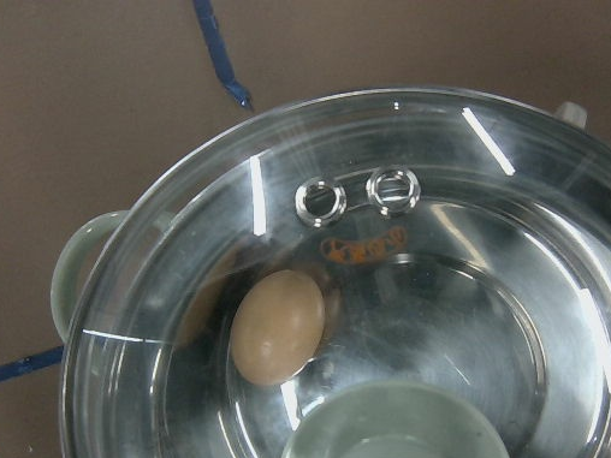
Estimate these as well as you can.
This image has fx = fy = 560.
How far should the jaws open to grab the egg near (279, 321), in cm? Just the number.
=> 4.1
